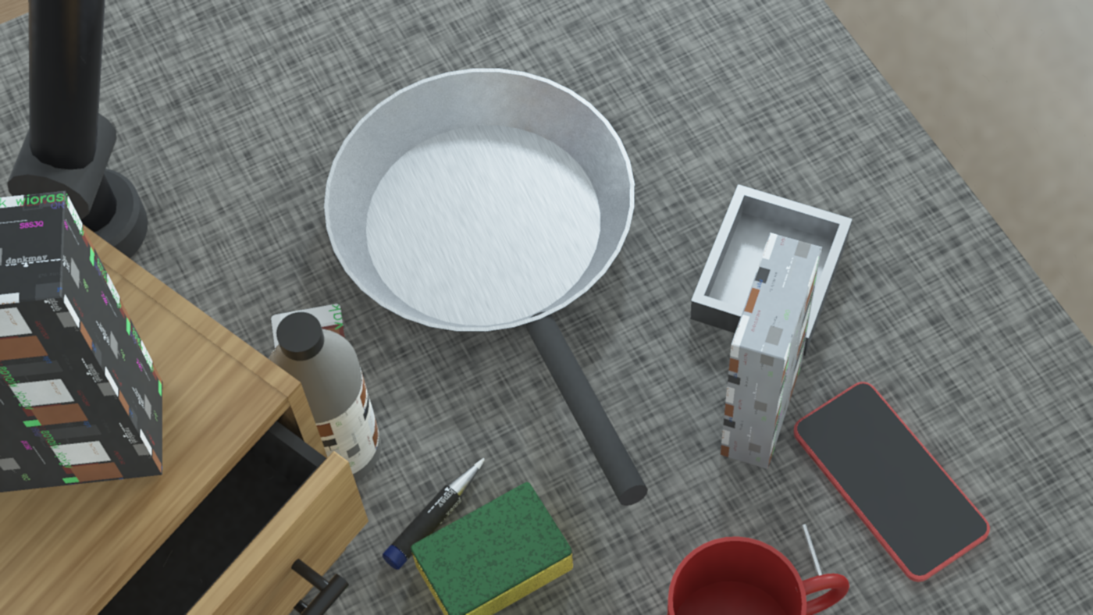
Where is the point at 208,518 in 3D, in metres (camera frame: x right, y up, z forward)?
(-0.222, -0.139, 1.191)

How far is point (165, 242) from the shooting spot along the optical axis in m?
1.446

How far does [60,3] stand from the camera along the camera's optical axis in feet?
3.738

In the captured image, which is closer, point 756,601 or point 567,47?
point 756,601

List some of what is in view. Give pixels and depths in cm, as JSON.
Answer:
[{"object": "sponge", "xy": [493, 555], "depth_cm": 126.9}, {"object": "pan", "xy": [489, 218], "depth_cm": 143.9}]

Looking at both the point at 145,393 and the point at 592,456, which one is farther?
the point at 592,456

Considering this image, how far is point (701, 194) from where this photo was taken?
1446 millimetres

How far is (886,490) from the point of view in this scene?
1.309 meters

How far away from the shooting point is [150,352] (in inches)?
44.39

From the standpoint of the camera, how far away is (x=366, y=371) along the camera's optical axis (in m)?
1.382

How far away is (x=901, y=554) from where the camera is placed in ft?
4.216

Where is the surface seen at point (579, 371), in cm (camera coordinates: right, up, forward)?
(2.4, -4.6, 131.6)

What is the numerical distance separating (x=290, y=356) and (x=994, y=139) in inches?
29.89

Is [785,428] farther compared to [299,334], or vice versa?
[785,428]

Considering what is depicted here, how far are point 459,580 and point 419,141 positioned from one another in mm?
392

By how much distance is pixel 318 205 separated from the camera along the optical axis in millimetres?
1457

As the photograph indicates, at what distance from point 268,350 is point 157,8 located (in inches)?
13.99

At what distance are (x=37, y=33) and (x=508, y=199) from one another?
16.22 inches
